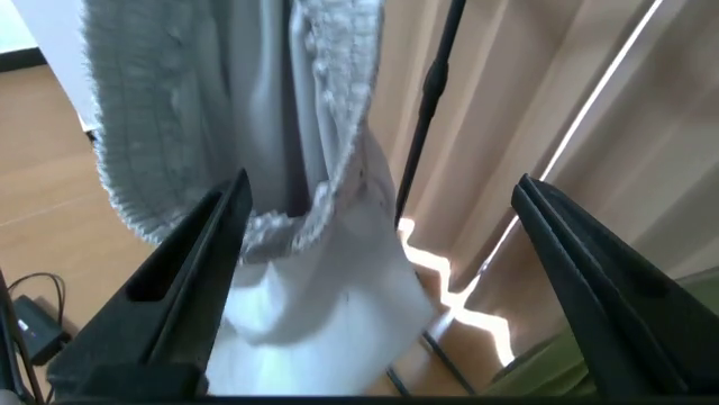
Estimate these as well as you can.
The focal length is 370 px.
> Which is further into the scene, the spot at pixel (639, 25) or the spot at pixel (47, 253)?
The spot at pixel (47, 253)
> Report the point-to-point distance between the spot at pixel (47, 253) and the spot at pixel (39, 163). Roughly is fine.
Around 0.49 m
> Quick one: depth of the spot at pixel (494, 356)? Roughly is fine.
Around 1.07 m
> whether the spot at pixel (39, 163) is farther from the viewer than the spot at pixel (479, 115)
Yes
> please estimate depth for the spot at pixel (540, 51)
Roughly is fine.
Around 0.65 m
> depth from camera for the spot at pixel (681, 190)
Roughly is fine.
Around 0.59 m
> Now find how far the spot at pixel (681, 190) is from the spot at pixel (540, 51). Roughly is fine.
Around 0.32 m
